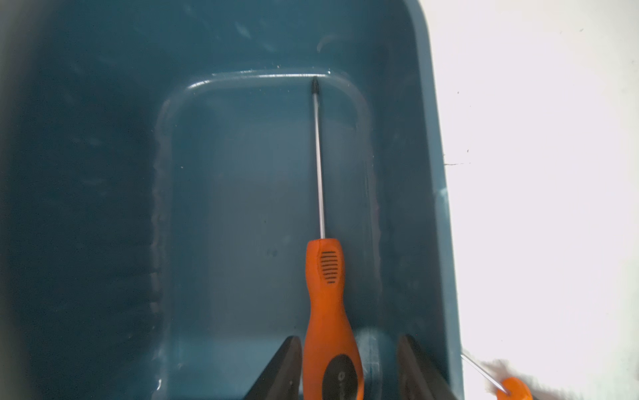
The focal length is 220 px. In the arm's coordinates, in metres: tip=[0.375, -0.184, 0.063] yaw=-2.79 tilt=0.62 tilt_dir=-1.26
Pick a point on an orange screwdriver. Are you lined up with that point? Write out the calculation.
Orange screwdriver: pixel (324, 295)
Spot straight below the gripper: (336, 338)
Error right in the picture ≈ -0.004 m
Error up in the picture ≈ 0.014 m
Picture right, in the arm's axes = (cos(yaw), sin(yaw)) = (cos(-2.79), sin(-2.79)) = (-0.939, -0.344)
Picture up, in the arm's axes = (-sin(yaw), cos(yaw)) = (0.344, -0.939)
Move = error right * picture right + error up * picture up = -0.004 * (-0.939, -0.344) + 0.014 * (0.344, -0.939) = (0.009, -0.012) m
Target = tip + move = (0.375, -0.184) + (0.009, -0.012) = (0.384, -0.196) m
Distance to move = sqrt(0.009^2 + (-0.012)^2) = 0.015 m
Lined up (within 0.02 m)? 0.015 < 0.02, so yes
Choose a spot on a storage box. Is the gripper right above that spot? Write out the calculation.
Storage box: pixel (431, 138)
Spot straight below the gripper: (336, 338)
Error right in the picture ≈ 0.037 m
Error up in the picture ≈ 0.074 m
Picture right, in the arm's axes = (cos(yaw), sin(yaw)) = (cos(-2.79), sin(-2.79)) = (-0.939, -0.344)
Picture up, in the arm's axes = (-sin(yaw), cos(yaw)) = (0.344, -0.939)
Move = error right * picture right + error up * picture up = 0.037 * (-0.939, -0.344) + 0.074 * (0.344, -0.939) = (-0.009, -0.082) m
Target = tip + move = (0.375, -0.184) + (-0.009, -0.082) = (0.366, -0.266) m
Distance to move = sqrt((-0.009)^2 + (-0.082)^2) = 0.082 m
Lined up (within 0.02 m)? 0.082 >= 0.02, so no
